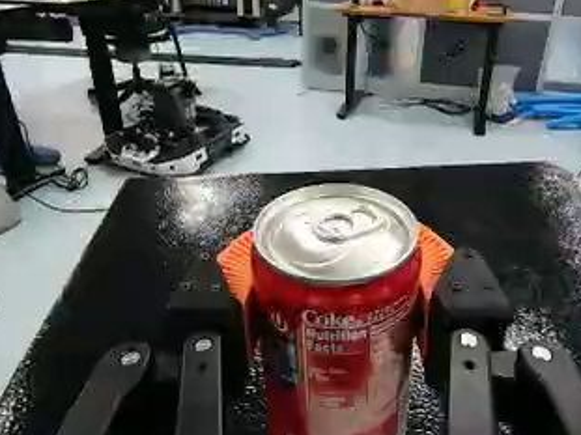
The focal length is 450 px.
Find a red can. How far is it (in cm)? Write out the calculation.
Location: (333, 245)
Endpoints: (262, 336), (413, 336)
Size in pixels = 413 - 262 = 151 px
Actual size ≈ 5.1 cm
Distance from the camera = focal length * actual size / size in pixels = 450 * 5.1 / 151 = 15.2 cm
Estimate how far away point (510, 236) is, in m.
0.376
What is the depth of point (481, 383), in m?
0.115
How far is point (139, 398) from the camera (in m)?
0.115
